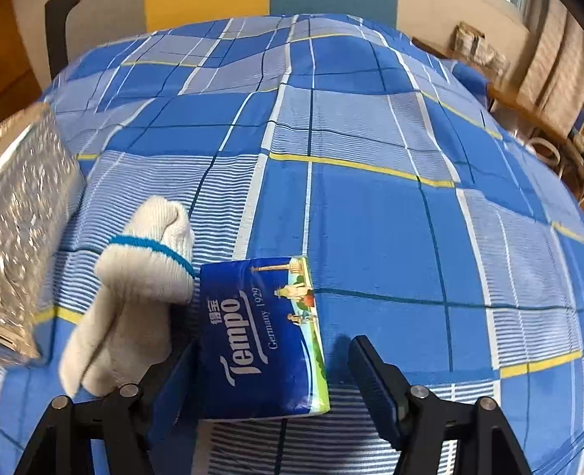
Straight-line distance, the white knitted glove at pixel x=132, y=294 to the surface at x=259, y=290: 2.2 in.
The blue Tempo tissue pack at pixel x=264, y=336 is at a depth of 3.8 in.
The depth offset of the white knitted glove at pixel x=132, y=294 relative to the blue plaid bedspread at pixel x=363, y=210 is -3.2 in.
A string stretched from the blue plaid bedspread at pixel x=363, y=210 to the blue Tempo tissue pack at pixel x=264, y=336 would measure 4.5 in.
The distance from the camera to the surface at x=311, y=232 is 6.4 in.
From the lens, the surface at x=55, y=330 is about 4.2 in away.
